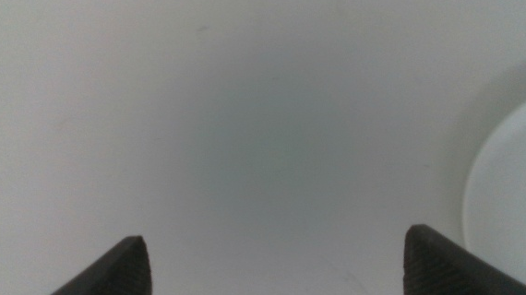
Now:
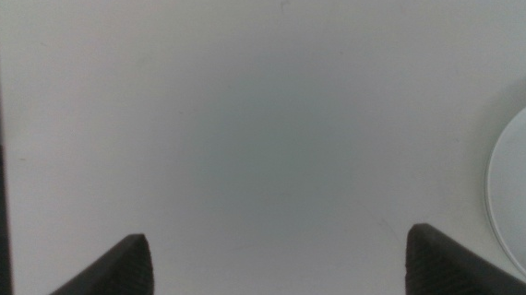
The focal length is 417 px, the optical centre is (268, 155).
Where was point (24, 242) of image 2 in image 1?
out of view
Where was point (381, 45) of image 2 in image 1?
[326, 46]
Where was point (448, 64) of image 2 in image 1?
[412, 58]
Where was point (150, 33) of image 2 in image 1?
[59, 74]
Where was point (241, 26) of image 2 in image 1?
[158, 48]
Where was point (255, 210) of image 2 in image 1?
[198, 272]
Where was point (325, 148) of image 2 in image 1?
[271, 187]
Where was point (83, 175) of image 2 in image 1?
[11, 251]
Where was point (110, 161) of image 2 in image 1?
[36, 232]
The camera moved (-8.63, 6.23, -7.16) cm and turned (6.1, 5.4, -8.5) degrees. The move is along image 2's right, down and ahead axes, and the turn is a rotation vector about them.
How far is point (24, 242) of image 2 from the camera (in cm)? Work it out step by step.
In image 1: out of view, so can't triangulate
Depth by eye ≈ 38.2 cm
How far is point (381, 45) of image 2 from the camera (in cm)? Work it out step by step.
In image 1: (326, 46)
Lens distortion: small
Without the rotation = (326, 46) rotated by (-6.1, -5.4, 8.5) degrees = (297, 100)
Shift in x = 297 − 381 = -84 px
Pixels from centre = 297 − 268 = 29 px
Depth = (focal length × move right − pixels from centre × move ahead) / shift = (417 × (-8.63) − 29 × (-7.16)) / (-84) = (-3598.71 − (-207.64)) / (-84) = -3391.07 / (-84) = 40.4 cm
